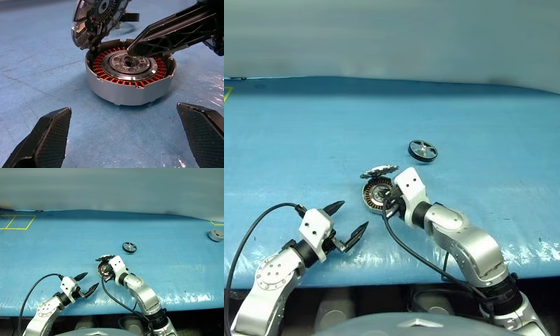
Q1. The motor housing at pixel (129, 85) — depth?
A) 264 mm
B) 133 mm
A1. B

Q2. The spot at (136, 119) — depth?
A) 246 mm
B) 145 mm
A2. B

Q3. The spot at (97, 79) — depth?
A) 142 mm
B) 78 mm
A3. A

